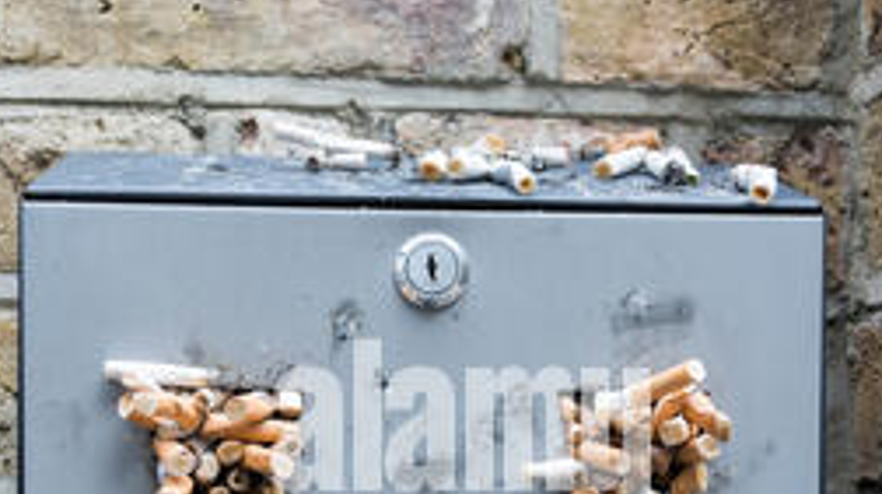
| estimated width of the cigarette butt located at (330, 141) | 0.3 inches |
| the cigarette butt located at (330, 141) tip-to-tip length | 1.8 inches |
